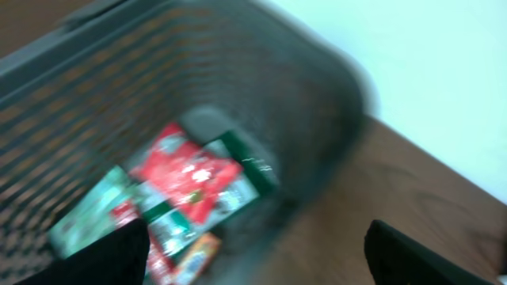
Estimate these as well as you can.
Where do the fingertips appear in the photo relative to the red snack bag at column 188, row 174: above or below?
Below.
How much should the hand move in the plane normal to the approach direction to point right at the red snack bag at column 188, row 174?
Left 108 mm, down 159 mm.
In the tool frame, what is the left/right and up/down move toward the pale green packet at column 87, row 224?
Left 255 mm, down 210 mm.
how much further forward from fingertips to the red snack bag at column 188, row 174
282 mm.
